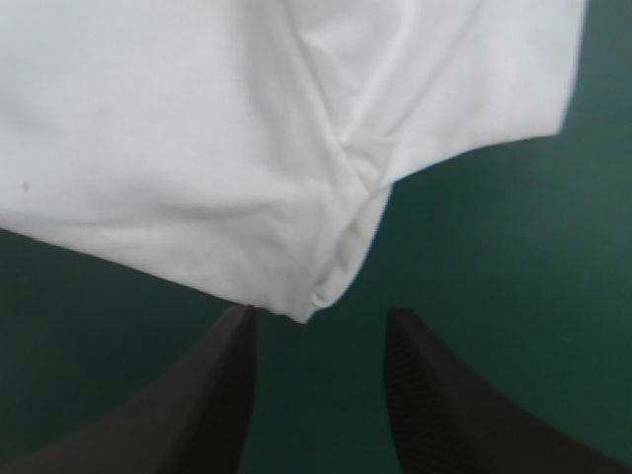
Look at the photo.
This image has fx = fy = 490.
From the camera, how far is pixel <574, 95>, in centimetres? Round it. 15
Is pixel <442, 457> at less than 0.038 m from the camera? no
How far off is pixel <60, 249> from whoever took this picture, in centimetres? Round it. 19
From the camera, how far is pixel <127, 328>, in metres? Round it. 0.20
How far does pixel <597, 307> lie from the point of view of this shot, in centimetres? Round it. 17
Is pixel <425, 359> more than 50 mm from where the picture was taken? yes
